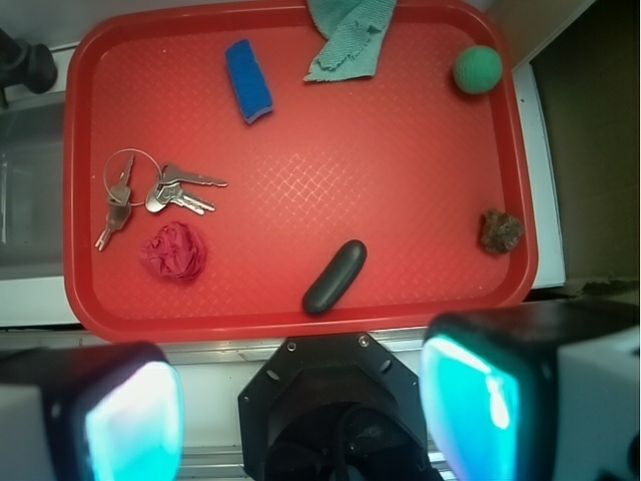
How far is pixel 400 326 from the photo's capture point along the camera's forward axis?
0.301m

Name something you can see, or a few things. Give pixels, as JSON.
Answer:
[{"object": "green ball", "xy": [478, 69]}]

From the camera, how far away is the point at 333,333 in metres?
0.299

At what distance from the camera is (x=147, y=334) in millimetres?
298

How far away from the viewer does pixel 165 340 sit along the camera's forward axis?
0.298 m
